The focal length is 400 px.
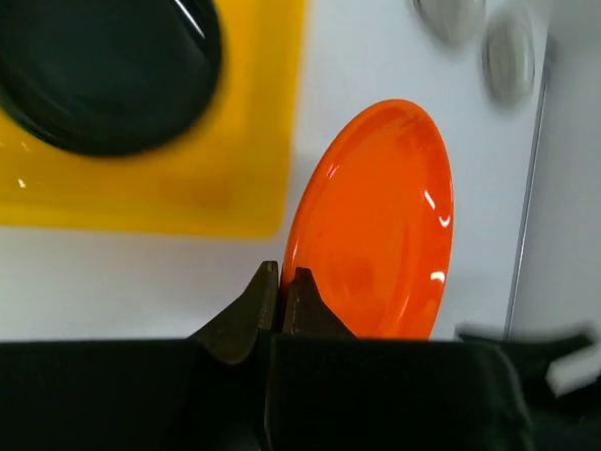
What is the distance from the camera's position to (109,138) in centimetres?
26.2

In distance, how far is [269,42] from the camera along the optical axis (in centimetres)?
32.6

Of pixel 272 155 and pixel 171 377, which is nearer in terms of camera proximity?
pixel 171 377

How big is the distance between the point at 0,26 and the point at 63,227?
12.0cm

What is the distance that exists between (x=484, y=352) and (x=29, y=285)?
304mm

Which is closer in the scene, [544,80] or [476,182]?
[476,182]

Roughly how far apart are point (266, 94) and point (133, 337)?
0.22m

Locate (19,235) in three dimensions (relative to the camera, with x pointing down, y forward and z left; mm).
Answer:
(6, 258, 183)

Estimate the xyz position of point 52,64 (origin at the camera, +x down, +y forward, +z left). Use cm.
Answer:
(-9.9, 24.5, 15.3)

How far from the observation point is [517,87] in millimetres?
632

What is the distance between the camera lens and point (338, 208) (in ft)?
0.57

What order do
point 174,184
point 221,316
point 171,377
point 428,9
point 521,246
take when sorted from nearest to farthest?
1. point 171,377
2. point 221,316
3. point 174,184
4. point 428,9
5. point 521,246

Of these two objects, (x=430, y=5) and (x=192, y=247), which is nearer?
(x=192, y=247)

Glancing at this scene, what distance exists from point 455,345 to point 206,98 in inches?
11.50

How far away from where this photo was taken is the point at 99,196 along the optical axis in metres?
0.28

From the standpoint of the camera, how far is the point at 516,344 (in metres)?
0.35

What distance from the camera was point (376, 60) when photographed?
44.2cm

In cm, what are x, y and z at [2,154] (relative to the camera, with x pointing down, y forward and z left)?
(-4.4, 24.8, 18.6)

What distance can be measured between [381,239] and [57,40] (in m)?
0.23

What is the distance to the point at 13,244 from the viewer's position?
25.6cm

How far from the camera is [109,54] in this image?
0.872 ft

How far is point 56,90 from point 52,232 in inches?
3.63

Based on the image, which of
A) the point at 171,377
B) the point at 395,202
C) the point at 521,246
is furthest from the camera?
the point at 521,246
